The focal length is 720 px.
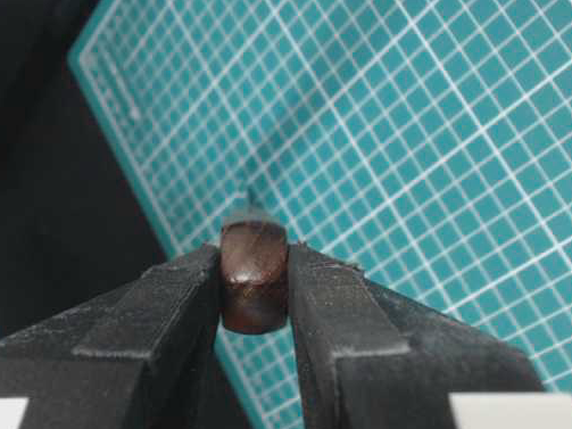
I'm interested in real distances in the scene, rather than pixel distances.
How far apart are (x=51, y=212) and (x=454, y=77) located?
0.291 metres

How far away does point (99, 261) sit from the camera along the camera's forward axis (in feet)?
1.422

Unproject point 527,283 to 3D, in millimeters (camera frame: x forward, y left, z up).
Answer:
(259, -86, -25)

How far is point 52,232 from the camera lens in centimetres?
46.3

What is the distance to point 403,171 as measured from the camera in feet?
0.943

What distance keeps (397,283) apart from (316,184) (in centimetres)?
5.6

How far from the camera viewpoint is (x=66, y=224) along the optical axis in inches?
17.79

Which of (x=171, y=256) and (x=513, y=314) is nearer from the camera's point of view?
(x=513, y=314)

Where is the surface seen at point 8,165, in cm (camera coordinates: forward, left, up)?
(48.9, 18.9, 3.3)

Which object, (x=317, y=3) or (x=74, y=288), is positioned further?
(x=74, y=288)

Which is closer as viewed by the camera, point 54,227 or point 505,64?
point 505,64

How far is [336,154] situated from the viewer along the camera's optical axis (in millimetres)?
308

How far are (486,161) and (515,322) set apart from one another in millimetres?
60

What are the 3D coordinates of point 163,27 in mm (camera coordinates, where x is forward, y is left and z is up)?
(370, 63, 95)

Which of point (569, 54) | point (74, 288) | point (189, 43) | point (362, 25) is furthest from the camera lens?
point (74, 288)

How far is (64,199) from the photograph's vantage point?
44.9 centimetres

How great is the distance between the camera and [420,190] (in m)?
0.283

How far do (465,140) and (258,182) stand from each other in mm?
108

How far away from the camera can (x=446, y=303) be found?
0.924 feet

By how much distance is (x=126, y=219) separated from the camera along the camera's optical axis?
412mm

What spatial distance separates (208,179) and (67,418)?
29.5cm

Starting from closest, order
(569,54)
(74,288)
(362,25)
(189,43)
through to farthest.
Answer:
(569,54) → (362,25) → (189,43) → (74,288)

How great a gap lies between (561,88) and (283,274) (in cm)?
13.9
